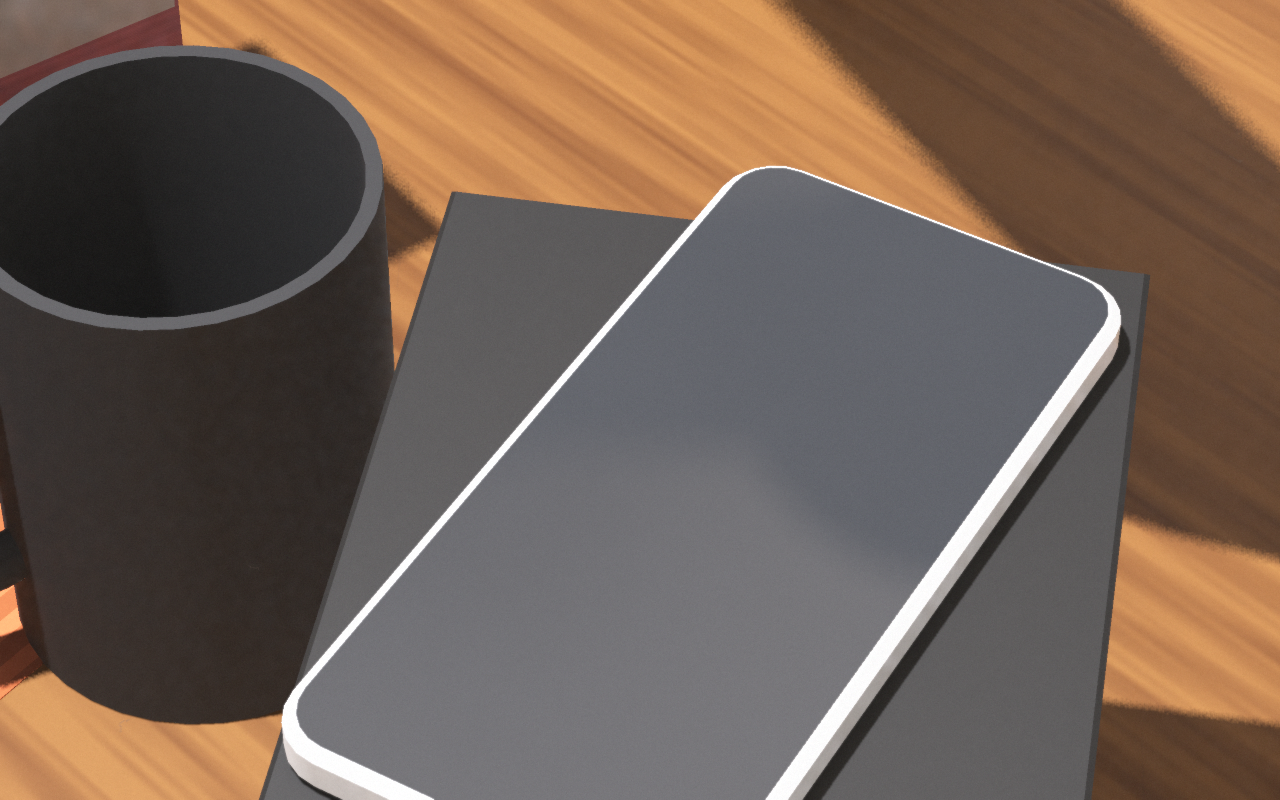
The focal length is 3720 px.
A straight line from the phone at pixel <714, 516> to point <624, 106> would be 27.6 centimetres long.
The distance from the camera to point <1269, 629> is 70.3 centimetres.
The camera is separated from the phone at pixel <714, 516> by 54.8 centimetres.
